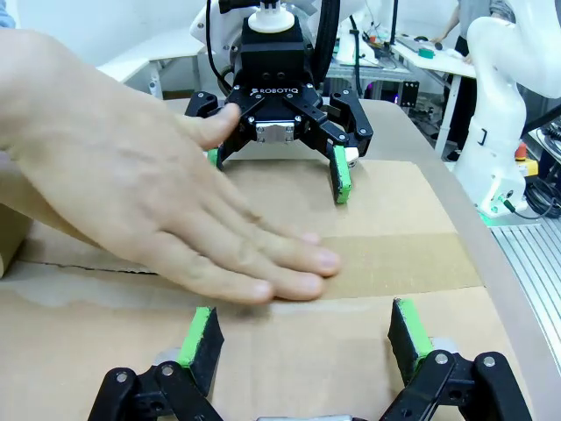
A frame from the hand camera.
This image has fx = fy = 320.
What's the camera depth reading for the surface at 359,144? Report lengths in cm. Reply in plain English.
Around 23.8 centimeters.
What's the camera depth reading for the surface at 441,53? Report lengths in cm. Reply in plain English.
Around 165.8 centimeters.
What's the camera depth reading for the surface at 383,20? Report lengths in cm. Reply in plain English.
Around 208.6 centimeters.
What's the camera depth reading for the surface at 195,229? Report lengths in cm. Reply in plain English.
Around 15.2 centimeters.
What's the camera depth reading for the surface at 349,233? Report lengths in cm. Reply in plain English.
Around 20.9 centimeters.
